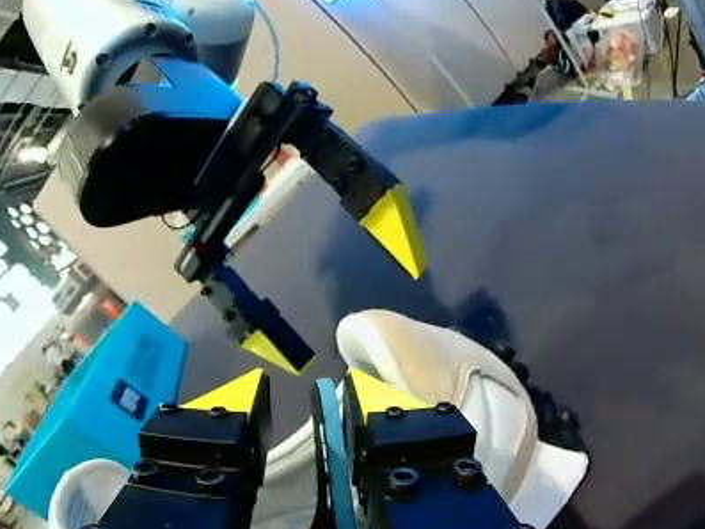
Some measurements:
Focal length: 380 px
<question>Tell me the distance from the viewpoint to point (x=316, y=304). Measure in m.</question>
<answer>0.44 metres</answer>
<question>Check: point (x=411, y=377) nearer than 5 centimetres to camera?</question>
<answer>no</answer>
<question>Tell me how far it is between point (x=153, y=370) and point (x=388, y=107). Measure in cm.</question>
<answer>191 centimetres</answer>
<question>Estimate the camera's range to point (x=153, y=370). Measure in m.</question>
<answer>0.53 metres</answer>
